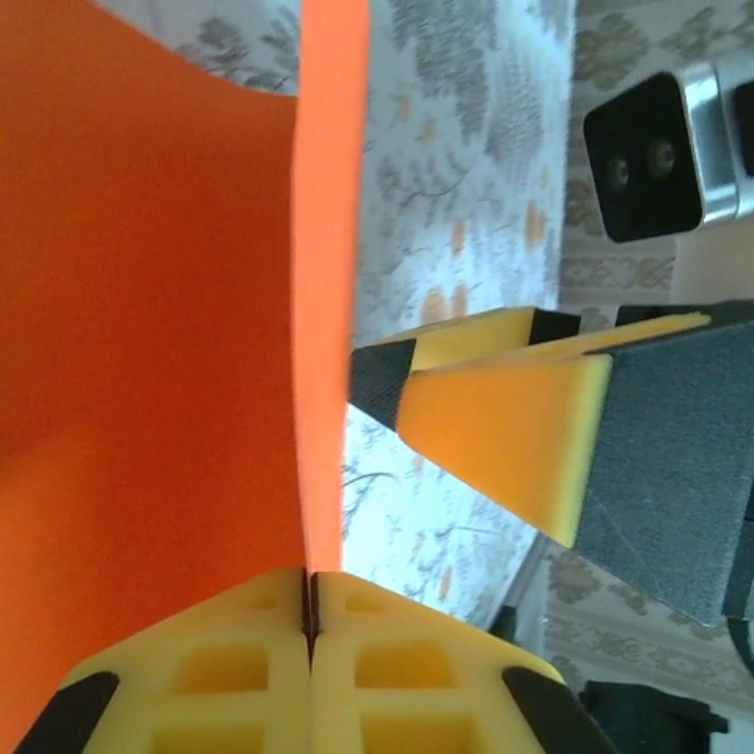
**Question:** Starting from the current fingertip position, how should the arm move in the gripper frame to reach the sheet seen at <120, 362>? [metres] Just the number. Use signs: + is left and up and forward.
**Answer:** [+0.041, +0.017, +0.052]

